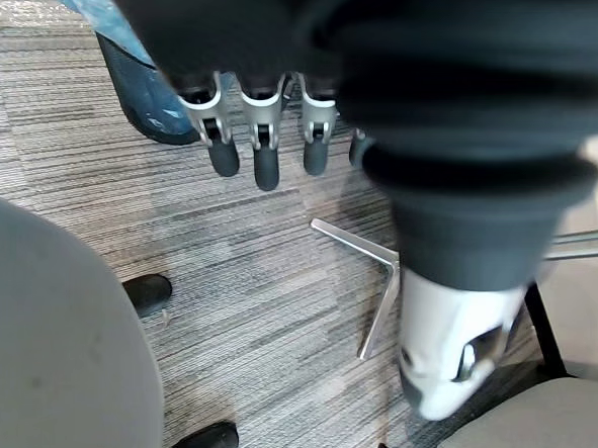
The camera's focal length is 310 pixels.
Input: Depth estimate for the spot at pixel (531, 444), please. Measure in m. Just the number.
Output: 0.48
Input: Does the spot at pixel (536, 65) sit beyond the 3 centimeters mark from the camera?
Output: yes
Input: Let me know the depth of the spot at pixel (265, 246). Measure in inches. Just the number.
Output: 25
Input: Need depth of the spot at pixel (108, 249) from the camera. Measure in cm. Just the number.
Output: 51
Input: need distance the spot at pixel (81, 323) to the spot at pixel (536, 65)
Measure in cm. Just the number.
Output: 16
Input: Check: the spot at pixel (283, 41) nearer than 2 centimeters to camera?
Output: no
